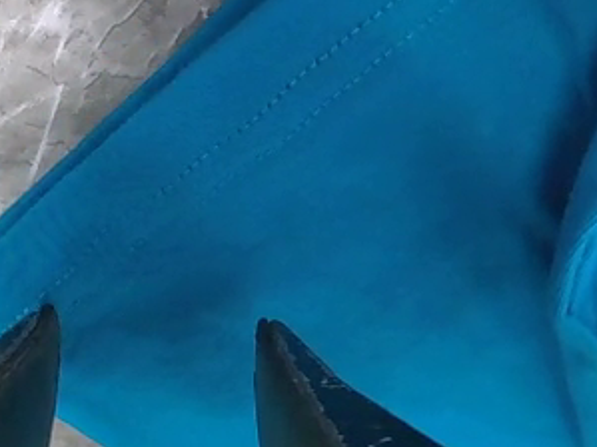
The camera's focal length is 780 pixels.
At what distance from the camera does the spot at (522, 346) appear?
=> 0.176m
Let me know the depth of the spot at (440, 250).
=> 0.161m
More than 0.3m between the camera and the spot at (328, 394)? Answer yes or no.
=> no
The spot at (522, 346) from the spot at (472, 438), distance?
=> 0.028m
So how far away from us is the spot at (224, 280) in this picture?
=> 0.158m
